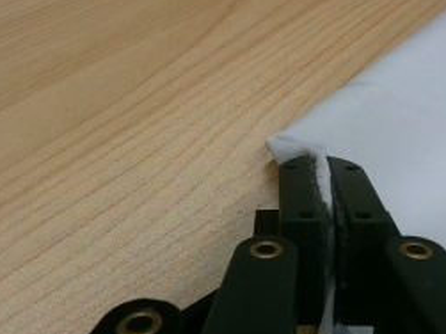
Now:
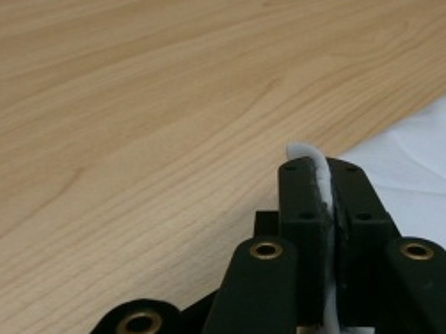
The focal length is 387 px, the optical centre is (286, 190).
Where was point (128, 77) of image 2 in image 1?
[38, 5]
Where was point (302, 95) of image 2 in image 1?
[279, 14]
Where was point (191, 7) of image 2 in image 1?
out of view
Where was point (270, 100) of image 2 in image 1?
[235, 23]
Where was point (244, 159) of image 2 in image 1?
[198, 103]
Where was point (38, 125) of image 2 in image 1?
out of view
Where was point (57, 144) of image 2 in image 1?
out of view
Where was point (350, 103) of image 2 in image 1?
[345, 22]
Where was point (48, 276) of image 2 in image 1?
out of view
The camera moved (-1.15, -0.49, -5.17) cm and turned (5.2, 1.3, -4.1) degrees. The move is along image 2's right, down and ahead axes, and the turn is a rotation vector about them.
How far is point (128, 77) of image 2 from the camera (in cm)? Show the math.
In image 1: (38, 5)
Lens distortion: small
Corrected for the turn = (38, 5) rotated by (-5.2, -1.3, 4.1) degrees = (48, 27)
Parallax in x = 48 - 128 = -80 px
Pixels from centre = 48 - 286 = -238 px
Depth = (focal length * move right - pixels from centre * move ahead) / parallax = (387 * (-1.15) - (-238) * (-5.17)) / (-80) = (-445.05 - 1230.46) / (-80) = -1675.51 / (-80) = 20.9 cm
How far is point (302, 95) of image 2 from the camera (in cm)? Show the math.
In image 1: (279, 14)
Lens distortion: small
Corrected for the turn = (279, 14) rotated by (-5.2, -1.3, 4.1) degrees = (282, 54)
Parallax in y = 54 - 95 = -41 px
Pixels from centre = 54 - 190 = -136 px
Depth = (focal length * move down - pixels from centre * move ahead) / parallax = (387 * (-0.49) - (-136) * (-5.17)) / (-41) = (-189.63 - 703.12) / (-41) = -892.75 / (-41) = 21.8 cm
